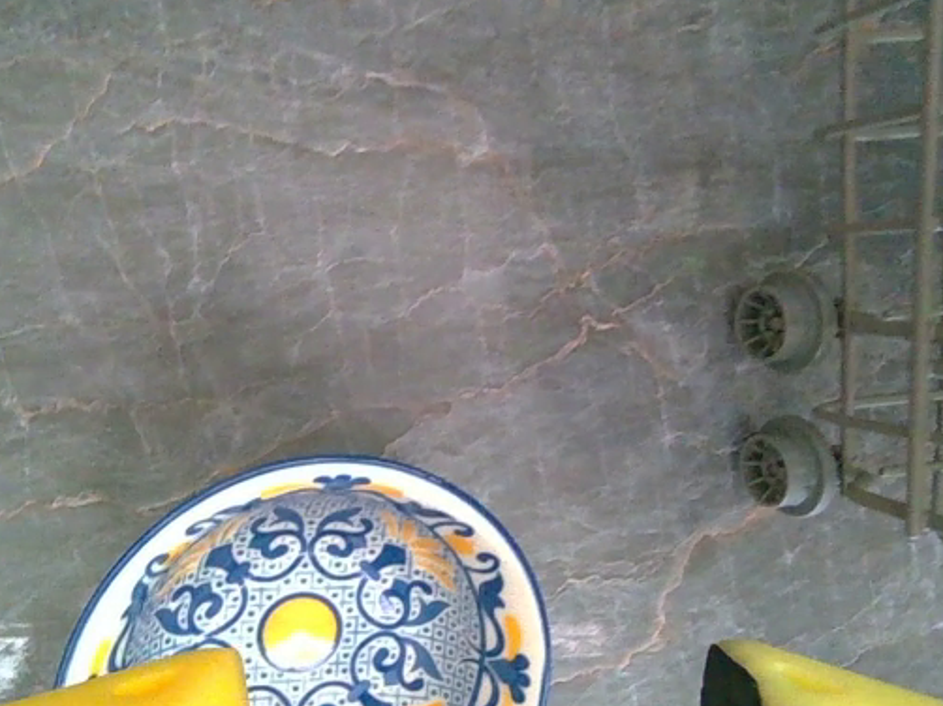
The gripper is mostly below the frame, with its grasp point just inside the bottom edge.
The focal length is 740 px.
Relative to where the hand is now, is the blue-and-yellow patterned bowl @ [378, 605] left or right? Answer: left
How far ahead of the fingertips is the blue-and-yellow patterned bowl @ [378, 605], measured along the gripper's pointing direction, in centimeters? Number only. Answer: 11.0
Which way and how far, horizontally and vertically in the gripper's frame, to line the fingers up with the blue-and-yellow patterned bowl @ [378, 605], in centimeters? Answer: 2.9 left, then 8.2 down
